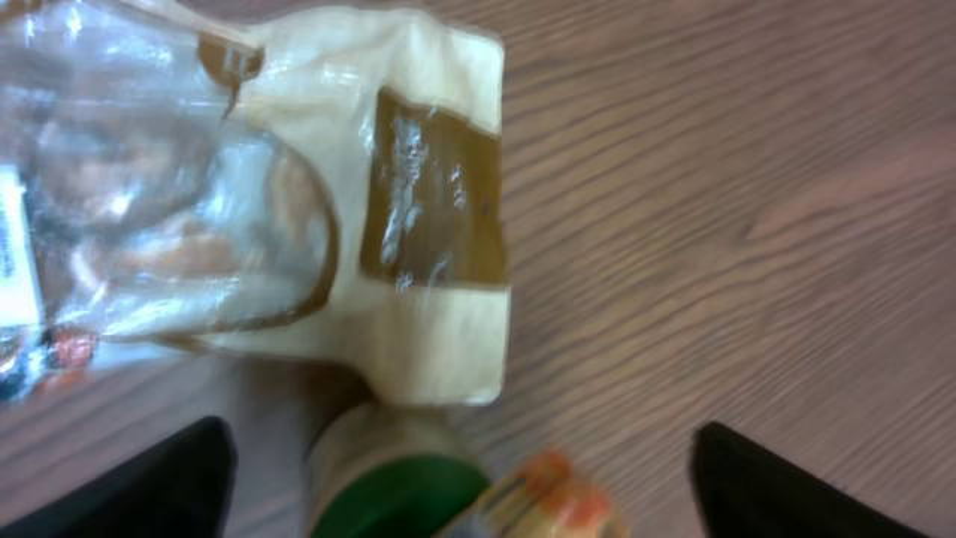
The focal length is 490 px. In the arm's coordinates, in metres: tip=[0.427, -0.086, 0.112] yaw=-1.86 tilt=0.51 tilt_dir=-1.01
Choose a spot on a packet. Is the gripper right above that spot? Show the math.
Packet: pixel (254, 163)
Going straight down, the gripper lands at: (384, 341)
Offset right in the image ≈ -0.046 m
Offset up in the image ≈ 0.067 m
Image right, in the arm's axes = (cos(yaw), sin(yaw)) = (cos(-1.86), sin(-1.86)) = (-0.285, -0.958)
Image up, in the arm's axes = (-sin(yaw), cos(yaw)) = (0.958, -0.285)
Move = offset right · image right + offset up · image up = -0.046 · (-0.285, -0.958) + 0.067 · (0.958, -0.285) = (0.077, 0.025) m
Target = tip + move = (0.427, -0.086) + (0.077, 0.025) = (0.504, -0.061) m
Distance to move = √(0.077² + 0.025²) = 0.081 m
Lined up (within 0.02 m)? 0.081 ≥ 0.02, so no
